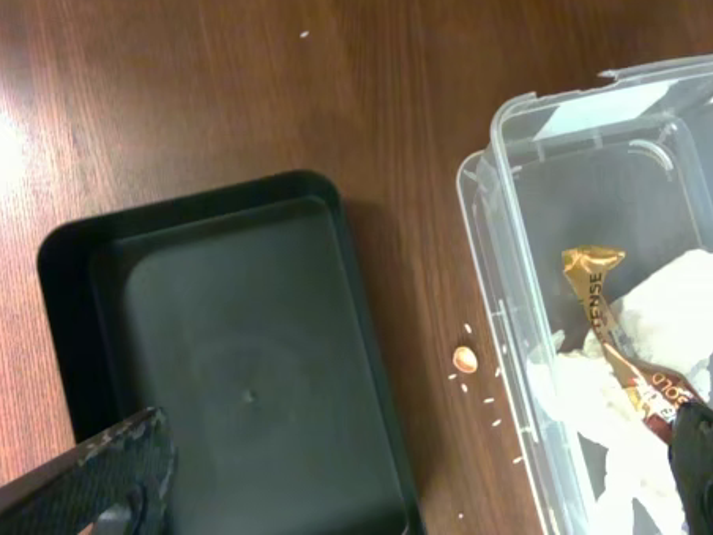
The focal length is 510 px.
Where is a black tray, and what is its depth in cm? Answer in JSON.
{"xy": [202, 288], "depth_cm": 35.2}
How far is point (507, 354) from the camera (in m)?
0.375
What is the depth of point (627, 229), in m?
0.398
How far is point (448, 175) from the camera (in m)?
0.385
